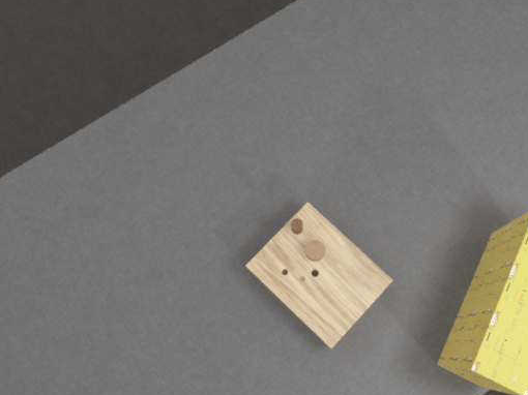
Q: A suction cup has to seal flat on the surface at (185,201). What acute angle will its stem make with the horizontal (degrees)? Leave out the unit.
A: 90
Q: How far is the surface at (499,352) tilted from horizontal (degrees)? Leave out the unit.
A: 0
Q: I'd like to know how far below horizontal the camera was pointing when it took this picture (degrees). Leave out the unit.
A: 75
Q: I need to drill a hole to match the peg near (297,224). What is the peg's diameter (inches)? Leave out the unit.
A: 0.7
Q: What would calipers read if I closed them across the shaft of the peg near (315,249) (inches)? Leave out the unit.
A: 1.2
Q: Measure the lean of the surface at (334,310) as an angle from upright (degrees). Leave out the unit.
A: 90
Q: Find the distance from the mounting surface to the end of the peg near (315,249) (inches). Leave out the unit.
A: 0.6
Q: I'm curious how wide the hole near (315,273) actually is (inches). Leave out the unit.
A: 0.5
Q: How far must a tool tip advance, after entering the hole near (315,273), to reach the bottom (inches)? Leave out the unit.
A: 0.9
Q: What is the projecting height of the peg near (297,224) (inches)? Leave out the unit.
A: 1.3
